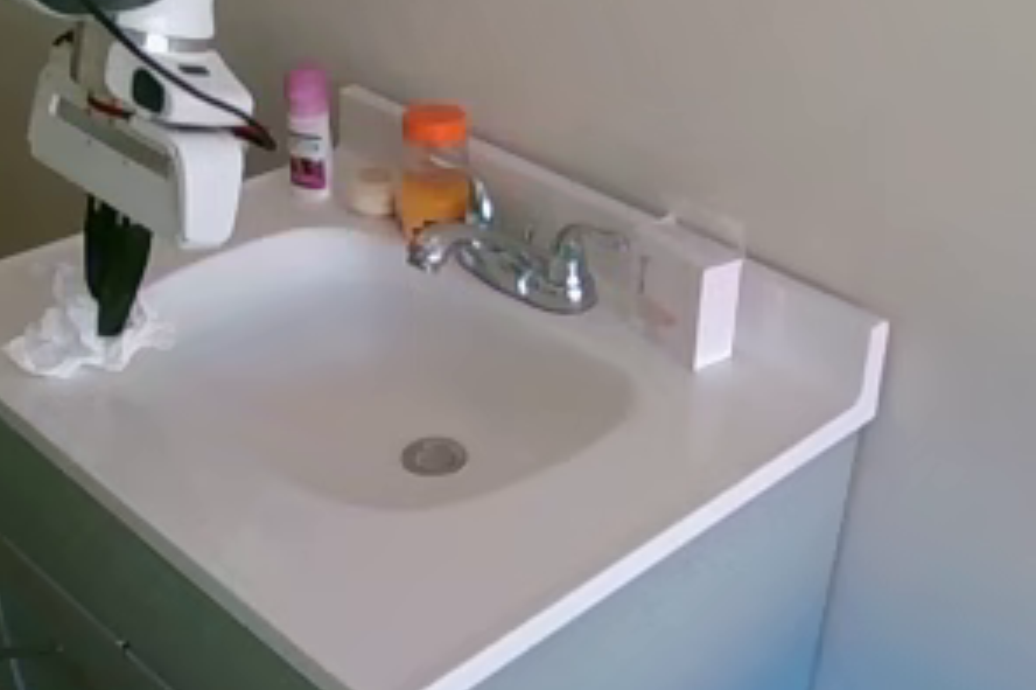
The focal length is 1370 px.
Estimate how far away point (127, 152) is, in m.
0.915
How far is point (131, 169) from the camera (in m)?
0.915
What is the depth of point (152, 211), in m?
0.907
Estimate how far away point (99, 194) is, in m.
0.956
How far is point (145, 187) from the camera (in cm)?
90.8
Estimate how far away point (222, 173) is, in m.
0.889
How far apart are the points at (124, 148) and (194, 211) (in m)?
0.084
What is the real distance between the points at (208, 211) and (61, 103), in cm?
16.6
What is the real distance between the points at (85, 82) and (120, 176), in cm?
6.5
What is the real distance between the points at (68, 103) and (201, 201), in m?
0.156
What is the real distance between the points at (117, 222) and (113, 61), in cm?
11.8
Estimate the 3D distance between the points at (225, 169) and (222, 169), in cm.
0.3
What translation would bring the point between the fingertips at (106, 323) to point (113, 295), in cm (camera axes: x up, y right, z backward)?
1.7, 1.3, 2.3
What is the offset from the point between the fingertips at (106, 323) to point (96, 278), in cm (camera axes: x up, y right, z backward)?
3.0, -0.1, 1.9
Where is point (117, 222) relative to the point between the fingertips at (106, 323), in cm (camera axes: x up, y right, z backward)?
6.5, 2.3, 4.6
